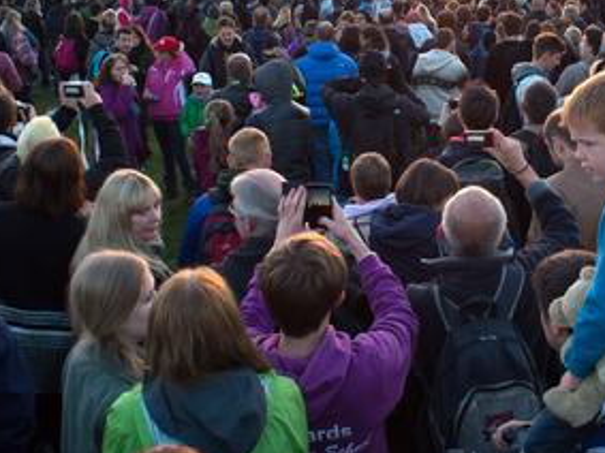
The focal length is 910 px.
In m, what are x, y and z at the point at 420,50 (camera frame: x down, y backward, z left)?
(-2.01, -10.19, -1.34)

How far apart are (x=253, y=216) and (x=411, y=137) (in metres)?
3.18

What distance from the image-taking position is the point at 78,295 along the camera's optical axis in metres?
3.24

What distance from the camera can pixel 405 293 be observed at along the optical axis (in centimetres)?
326

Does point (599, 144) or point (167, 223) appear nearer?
point (599, 144)

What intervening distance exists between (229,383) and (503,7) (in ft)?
39.8

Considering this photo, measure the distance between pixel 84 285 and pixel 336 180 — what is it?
164 inches

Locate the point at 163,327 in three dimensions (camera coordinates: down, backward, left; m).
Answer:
(0.27, -2.61, 0.38)

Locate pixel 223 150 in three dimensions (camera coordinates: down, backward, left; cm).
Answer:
(-53, -640, 54)

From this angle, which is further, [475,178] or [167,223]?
[167,223]

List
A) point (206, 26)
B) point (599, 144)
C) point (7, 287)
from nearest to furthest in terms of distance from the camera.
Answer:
point (599, 144) → point (7, 287) → point (206, 26)

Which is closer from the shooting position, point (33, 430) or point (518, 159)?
point (33, 430)

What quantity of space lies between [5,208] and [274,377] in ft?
6.53

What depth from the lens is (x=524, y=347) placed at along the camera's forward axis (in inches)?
129

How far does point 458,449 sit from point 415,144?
4.03 metres

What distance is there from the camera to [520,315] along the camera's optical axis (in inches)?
137

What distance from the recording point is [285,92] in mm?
6649

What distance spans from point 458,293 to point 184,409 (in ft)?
3.88

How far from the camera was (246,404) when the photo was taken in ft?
8.39

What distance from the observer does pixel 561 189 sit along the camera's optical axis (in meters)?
4.69

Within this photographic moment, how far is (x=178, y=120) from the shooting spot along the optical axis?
9107 millimetres

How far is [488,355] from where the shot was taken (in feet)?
10.5

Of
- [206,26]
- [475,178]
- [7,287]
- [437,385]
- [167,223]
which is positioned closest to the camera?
[437,385]
